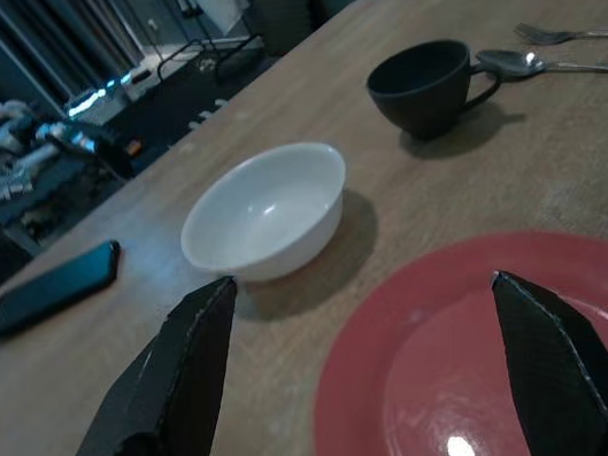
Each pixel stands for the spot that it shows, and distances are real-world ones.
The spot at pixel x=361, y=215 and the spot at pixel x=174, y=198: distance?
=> 28.9 cm
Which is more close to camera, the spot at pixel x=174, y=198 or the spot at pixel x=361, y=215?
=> The spot at pixel x=361, y=215
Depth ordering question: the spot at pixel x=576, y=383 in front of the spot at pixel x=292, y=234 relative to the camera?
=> Yes
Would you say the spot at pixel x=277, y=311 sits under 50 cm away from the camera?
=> Yes
